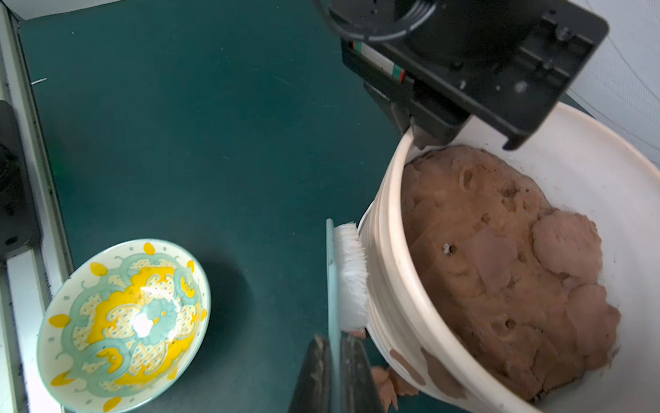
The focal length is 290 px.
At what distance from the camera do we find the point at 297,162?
1.252ft

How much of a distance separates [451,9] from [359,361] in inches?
4.38

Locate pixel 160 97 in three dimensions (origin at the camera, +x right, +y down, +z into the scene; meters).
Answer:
(-0.238, -0.144, 0.396)

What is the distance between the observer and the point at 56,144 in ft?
1.133

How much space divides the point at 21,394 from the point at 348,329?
0.332 m

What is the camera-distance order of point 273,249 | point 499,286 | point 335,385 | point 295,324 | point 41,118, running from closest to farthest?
point 335,385 → point 499,286 → point 295,324 → point 273,249 → point 41,118

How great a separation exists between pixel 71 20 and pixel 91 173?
0.279 metres

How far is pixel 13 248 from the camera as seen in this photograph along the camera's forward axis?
0.929 feet

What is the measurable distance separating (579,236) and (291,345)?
262 mm

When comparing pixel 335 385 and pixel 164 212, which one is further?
pixel 164 212

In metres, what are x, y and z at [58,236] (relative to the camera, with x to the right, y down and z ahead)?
(-0.293, 0.030, 0.307)

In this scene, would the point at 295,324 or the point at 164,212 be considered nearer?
the point at 295,324

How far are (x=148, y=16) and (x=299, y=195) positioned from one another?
393mm

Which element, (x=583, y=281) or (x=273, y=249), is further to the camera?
(x=273, y=249)

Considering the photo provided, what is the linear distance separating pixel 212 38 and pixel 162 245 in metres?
0.355

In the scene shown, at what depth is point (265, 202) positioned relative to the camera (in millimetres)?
351

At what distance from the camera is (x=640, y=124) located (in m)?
0.434

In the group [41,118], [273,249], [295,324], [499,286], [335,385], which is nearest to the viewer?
[335,385]

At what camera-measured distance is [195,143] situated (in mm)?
372

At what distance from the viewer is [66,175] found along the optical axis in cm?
33.0

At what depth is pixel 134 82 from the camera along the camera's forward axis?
400 millimetres

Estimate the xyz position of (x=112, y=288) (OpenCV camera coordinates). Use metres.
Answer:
(-0.198, 0.069, 0.261)

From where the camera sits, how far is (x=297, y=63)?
0.461 m
